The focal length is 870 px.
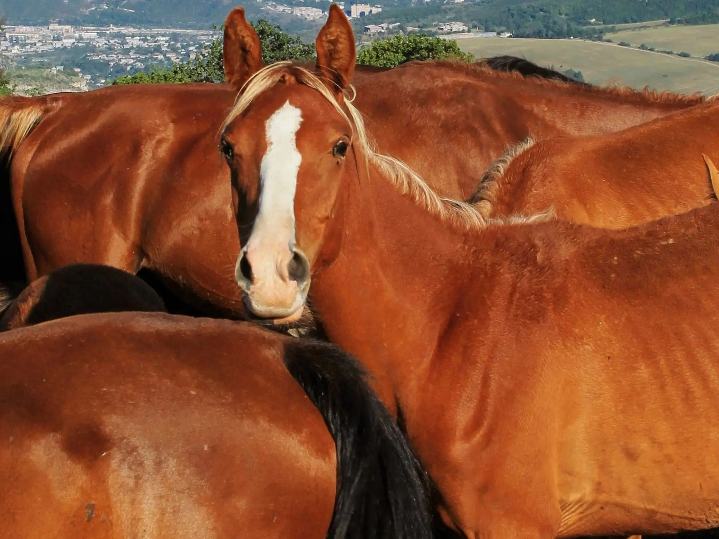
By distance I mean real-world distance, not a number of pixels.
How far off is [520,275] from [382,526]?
1.14 metres

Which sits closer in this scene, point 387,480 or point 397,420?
point 387,480

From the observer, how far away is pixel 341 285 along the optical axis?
294cm

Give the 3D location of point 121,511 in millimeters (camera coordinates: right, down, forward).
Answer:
(-512, 520, 1881)

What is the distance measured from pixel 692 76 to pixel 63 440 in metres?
69.0

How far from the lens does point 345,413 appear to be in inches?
84.9

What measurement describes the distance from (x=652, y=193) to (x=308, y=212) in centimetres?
233

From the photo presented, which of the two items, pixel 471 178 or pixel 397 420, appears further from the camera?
pixel 471 178

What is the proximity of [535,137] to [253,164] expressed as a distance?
10.2ft

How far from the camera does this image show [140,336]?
2.14 metres

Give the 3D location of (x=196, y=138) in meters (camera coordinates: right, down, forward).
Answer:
(-0.91, -0.73, 4.92)

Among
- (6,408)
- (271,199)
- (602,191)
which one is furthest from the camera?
(602,191)

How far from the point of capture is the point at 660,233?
3.10 meters

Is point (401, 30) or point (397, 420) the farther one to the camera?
point (401, 30)

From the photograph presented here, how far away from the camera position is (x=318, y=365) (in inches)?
87.6

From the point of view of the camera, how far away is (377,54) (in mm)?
24189

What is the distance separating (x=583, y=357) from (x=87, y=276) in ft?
6.39

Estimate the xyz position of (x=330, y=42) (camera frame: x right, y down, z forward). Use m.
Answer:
(-0.10, -0.78, 3.00)

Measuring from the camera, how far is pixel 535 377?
9.15 ft

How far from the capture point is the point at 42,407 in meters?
1.93

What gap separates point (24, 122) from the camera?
5.06 meters

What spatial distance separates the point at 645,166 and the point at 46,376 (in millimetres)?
3340

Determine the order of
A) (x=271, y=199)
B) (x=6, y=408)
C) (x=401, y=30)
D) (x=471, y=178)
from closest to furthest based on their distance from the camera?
(x=6, y=408), (x=271, y=199), (x=471, y=178), (x=401, y=30)
